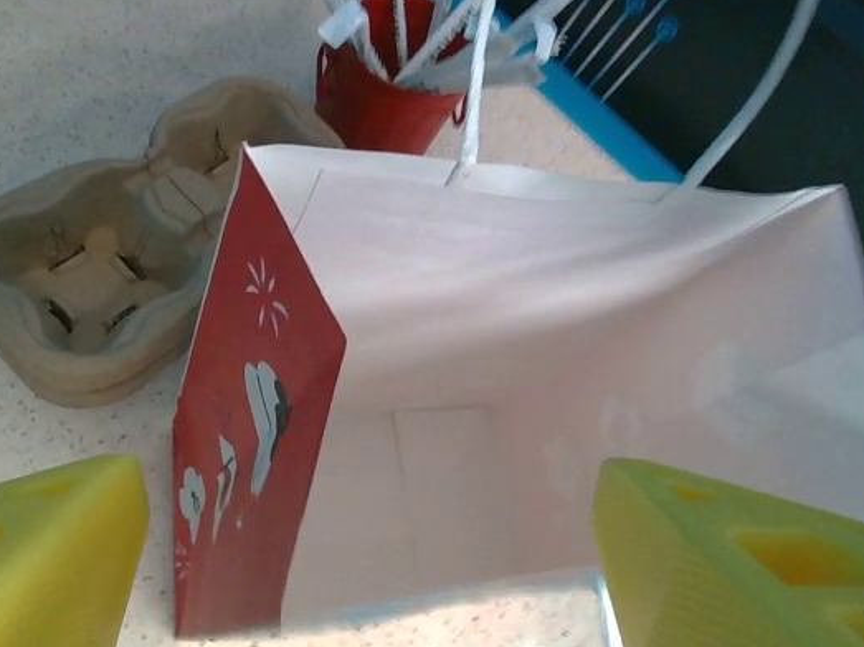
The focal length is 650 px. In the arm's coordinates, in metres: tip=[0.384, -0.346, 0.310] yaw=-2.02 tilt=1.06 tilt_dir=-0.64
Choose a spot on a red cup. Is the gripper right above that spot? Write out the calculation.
Red cup: pixel (385, 91)
Where the gripper would land: (216, 585)
Offset right in the picture ≈ 0.066 m
Offset up in the picture ≈ 0.273 m
Picture right, in the arm's axes = (cos(yaw), sin(yaw)) = (cos(-2.02), sin(-2.02)) = (-0.434, -0.901)
Picture up, in the arm's axes = (-sin(yaw), cos(yaw)) = (0.901, -0.434)
Move = offset right · picture right + offset up · picture up = 0.066 · (-0.434, -0.901) + 0.273 · (0.901, -0.434) = (0.217, -0.178) m
Goal = tip + move = (0.384, -0.346) + (0.217, -0.178) = (0.601, -0.524) m
Distance to move = √(0.217² + (-0.178)²) = 0.281 m
Lined up (within 0.02 m)? 0.281 ≥ 0.02, so no
